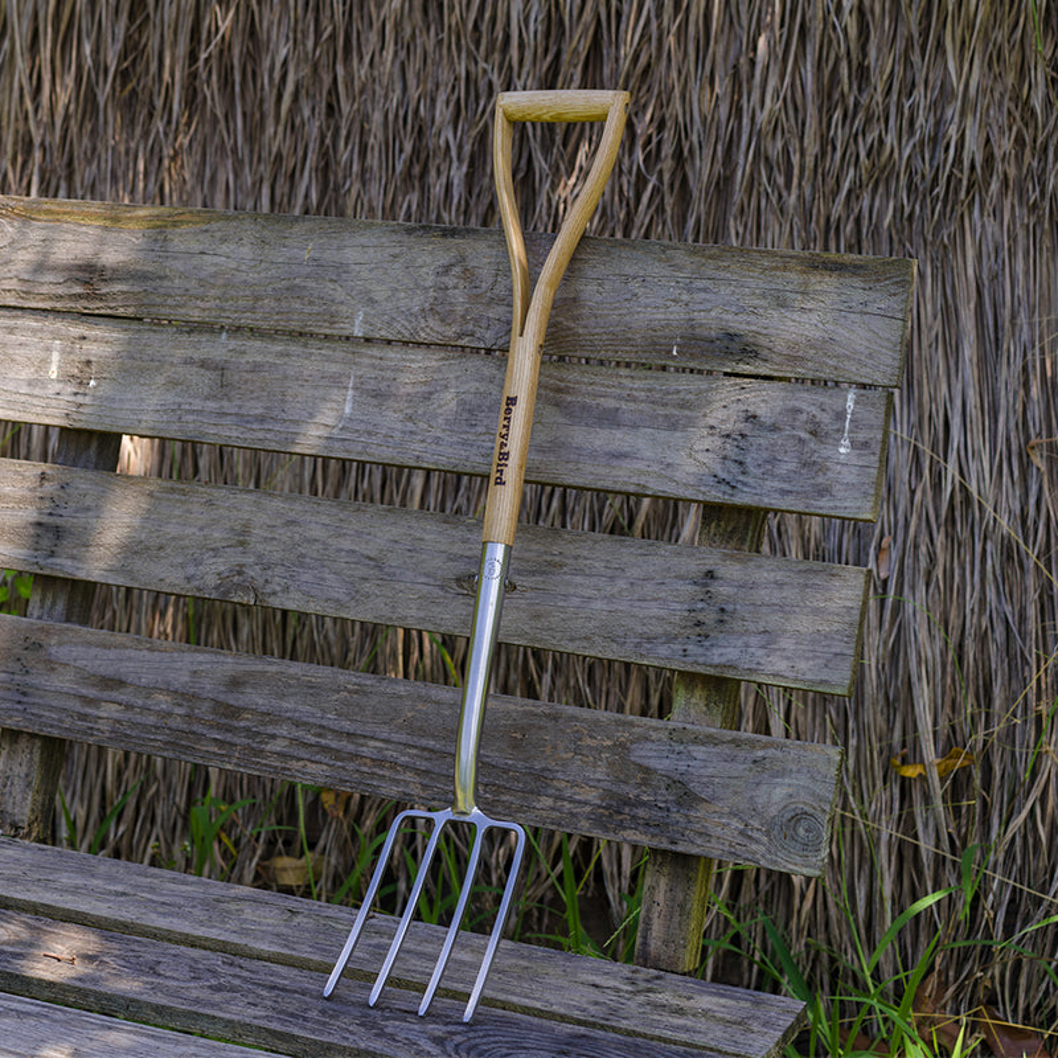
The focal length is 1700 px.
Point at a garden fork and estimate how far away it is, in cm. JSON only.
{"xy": [496, 521], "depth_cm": 175.6}
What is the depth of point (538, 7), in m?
2.323
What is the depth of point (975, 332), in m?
2.258
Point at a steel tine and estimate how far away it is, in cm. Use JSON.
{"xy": [500, 918], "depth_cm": 160.8}
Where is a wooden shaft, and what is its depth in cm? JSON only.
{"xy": [545, 282], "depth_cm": 181.4}
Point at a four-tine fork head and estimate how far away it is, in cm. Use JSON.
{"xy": [415, 893], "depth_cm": 167.2}
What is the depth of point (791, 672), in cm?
179.1
